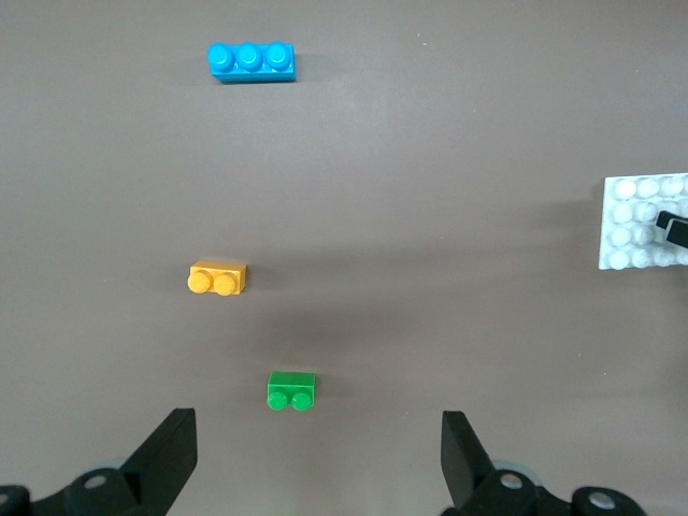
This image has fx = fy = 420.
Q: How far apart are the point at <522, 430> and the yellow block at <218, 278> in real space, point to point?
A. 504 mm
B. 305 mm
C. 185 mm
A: A. 504 mm
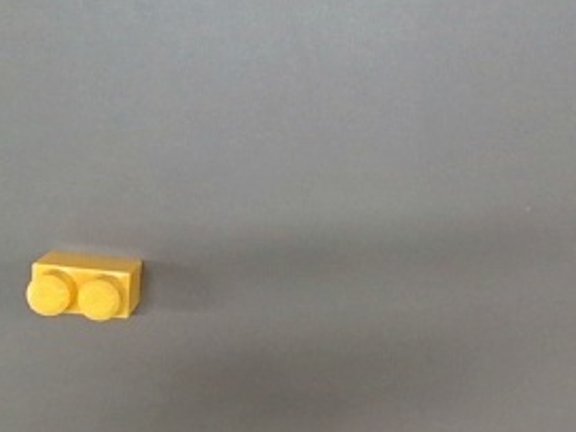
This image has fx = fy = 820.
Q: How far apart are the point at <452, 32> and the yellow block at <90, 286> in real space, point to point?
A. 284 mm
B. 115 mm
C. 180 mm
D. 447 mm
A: A. 284 mm
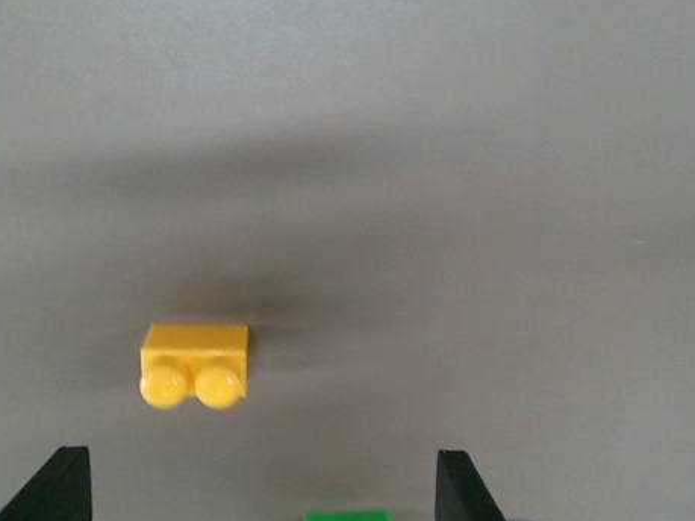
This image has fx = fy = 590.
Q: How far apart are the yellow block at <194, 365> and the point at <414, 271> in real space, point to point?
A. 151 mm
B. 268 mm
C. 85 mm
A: A. 151 mm
